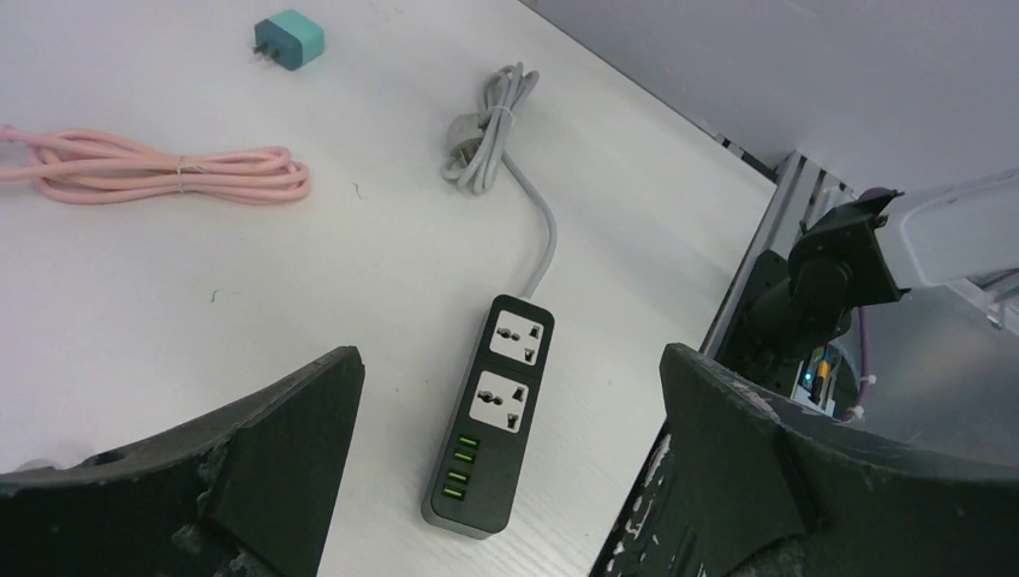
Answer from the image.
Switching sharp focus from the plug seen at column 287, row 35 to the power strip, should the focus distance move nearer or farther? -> nearer
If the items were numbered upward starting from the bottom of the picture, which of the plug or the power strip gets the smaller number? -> the power strip
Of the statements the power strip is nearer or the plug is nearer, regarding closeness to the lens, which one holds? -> the power strip is nearer
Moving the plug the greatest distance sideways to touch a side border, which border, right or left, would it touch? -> right
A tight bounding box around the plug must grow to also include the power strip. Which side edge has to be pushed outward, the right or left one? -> right
